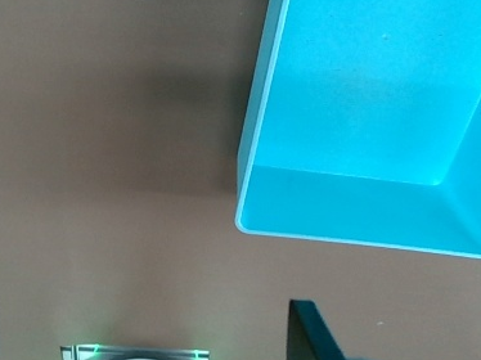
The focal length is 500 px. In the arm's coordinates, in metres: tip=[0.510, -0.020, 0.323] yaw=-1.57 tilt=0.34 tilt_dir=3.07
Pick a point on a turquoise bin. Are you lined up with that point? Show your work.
Turquoise bin: pixel (421, 88)
Spot straight below the gripper: (172, 39)
Error right in the image: about 0.236 m
Error up in the image: about -0.049 m
Image right, in the arm's axes = (cos(yaw), sin(yaw)) = (cos(-1.57), sin(-1.57)) = (0.001, -1.000)
Image up, in the arm's axes = (-sin(yaw), cos(yaw)) = (1.000, 0.001)
Move = error right * image right + error up * image up = 0.236 * (0.001, -1.000) + (-0.049) * (1.000, 0.001) = (-0.049, -0.236) m
New position = tip + move = (0.510, -0.020) + (-0.049, -0.236) = (0.461, -0.256) m
Distance to move = sqrt((-0.049)^2 + (-0.236)^2) = 0.241 m
Lined up (within 0.02 m)? 0.241 >= 0.02, so no
